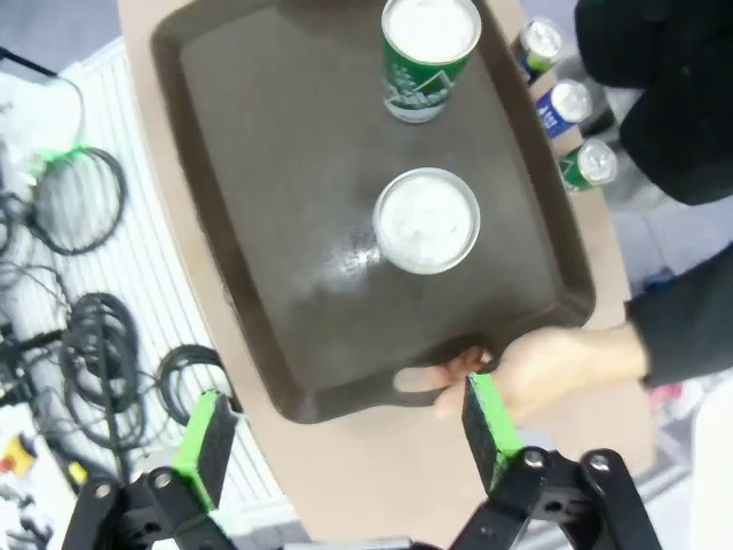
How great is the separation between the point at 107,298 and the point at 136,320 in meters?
0.08

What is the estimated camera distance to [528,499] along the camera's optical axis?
8.4 cm

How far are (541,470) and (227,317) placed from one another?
528 mm

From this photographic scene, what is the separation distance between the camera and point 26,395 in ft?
2.29

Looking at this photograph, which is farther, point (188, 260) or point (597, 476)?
point (188, 260)

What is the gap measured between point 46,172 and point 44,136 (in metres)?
0.09

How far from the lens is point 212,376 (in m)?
0.71

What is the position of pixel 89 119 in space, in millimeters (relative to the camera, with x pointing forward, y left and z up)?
(679, 572, 341)

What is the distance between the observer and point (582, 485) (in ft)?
0.28

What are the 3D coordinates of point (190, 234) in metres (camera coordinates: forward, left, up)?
(0.551, 0.249, 0.071)

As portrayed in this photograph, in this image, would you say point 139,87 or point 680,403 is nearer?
point 139,87

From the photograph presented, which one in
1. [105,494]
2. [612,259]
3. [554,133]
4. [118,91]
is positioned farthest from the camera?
[118,91]

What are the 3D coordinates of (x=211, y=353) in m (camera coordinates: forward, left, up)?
(0.706, 0.278, -0.123)

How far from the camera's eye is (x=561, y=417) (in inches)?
21.84

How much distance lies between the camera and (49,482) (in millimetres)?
700

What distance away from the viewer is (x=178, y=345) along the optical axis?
0.72 metres

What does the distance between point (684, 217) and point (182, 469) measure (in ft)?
6.14

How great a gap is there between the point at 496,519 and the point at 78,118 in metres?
0.95

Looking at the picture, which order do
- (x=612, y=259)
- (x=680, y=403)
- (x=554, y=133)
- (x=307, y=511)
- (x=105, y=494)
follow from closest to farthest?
1. (x=105, y=494)
2. (x=554, y=133)
3. (x=612, y=259)
4. (x=307, y=511)
5. (x=680, y=403)

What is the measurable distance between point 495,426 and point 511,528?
39 millimetres

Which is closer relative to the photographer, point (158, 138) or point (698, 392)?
point (158, 138)

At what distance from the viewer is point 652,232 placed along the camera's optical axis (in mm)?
1357

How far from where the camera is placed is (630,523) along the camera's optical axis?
0.223 feet
